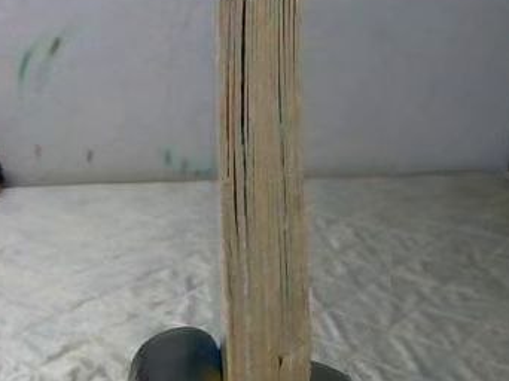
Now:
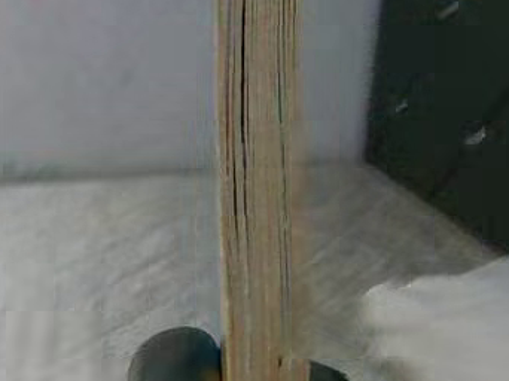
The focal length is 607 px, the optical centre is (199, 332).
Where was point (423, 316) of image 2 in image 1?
out of view
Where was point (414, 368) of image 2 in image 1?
out of view
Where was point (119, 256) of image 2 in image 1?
[315, 245]
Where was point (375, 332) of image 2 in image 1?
out of view
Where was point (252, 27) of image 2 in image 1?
moved
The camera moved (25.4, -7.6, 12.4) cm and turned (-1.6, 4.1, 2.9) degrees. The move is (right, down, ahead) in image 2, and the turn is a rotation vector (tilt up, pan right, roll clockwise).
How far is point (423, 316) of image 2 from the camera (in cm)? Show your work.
Same point in image 1: out of view, so can't triangulate
Depth by eye ~ 66.4 cm
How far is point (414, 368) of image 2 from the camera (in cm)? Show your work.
Same point in image 1: out of view, so can't triangulate
Depth by eye ~ 64.6 cm
